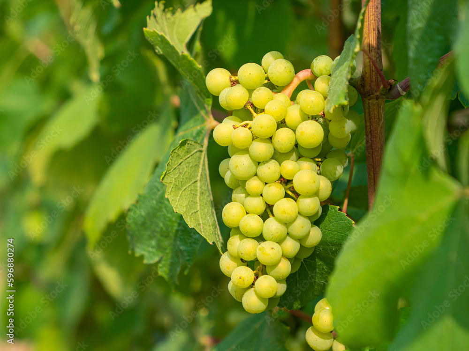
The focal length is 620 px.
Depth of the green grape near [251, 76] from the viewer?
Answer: About 33.6cm.
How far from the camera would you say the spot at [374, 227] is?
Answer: 27.0cm or so.
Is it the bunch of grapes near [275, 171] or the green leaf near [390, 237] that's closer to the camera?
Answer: The green leaf.
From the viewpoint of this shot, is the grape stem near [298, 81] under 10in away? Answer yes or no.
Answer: No.
